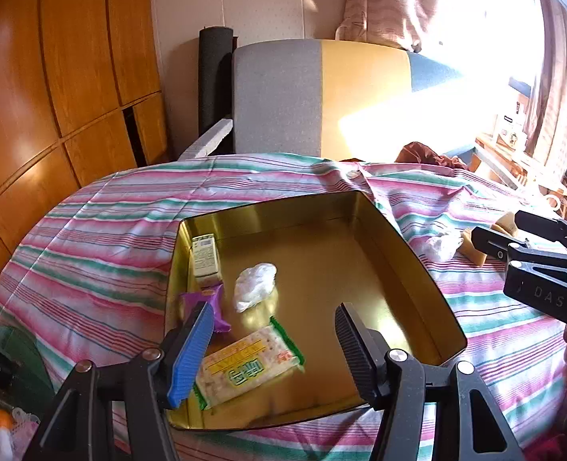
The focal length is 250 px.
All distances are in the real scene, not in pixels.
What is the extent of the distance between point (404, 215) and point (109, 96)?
115.2 centimetres

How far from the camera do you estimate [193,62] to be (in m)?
1.04

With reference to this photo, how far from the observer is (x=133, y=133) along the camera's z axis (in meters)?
0.97

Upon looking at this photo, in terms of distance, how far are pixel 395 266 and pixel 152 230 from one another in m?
0.40

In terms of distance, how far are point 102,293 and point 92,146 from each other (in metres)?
0.77

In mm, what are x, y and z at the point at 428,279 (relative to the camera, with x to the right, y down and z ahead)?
(161, 52, 234)

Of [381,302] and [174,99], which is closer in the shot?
[381,302]

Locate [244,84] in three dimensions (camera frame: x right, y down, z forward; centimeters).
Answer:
(-15.9, -62.2, 90.0)

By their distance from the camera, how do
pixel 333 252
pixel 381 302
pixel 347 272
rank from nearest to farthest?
pixel 381 302 < pixel 347 272 < pixel 333 252

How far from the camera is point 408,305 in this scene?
0.27m

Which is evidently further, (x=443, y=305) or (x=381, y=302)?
(x=381, y=302)

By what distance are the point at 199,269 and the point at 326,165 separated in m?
0.36

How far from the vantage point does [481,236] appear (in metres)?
0.14

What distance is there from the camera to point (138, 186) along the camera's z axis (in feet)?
1.73

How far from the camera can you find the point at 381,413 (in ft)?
0.55

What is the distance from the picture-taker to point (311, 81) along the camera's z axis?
2.829 ft

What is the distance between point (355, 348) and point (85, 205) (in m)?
0.68

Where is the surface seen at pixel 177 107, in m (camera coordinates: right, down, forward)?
(-0.600, -0.717, 1.200)

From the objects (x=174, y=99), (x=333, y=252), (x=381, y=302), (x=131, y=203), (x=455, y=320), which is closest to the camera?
(x=455, y=320)

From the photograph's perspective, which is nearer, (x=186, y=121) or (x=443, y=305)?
(x=443, y=305)

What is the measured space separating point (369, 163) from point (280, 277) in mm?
457

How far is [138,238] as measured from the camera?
0.38m

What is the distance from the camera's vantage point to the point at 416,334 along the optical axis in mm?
235
